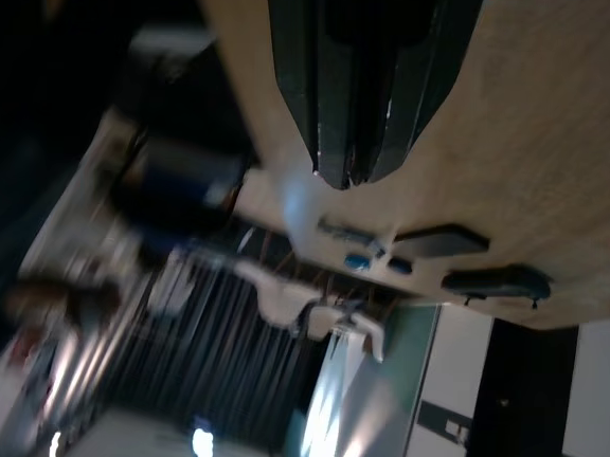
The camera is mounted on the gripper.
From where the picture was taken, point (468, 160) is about 406 mm away.
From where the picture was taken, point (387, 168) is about 91 mm away.
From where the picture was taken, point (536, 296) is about 650 mm away.
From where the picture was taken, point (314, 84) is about 72 mm away.
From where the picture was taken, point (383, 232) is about 690 mm away.
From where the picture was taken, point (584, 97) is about 277 mm away.
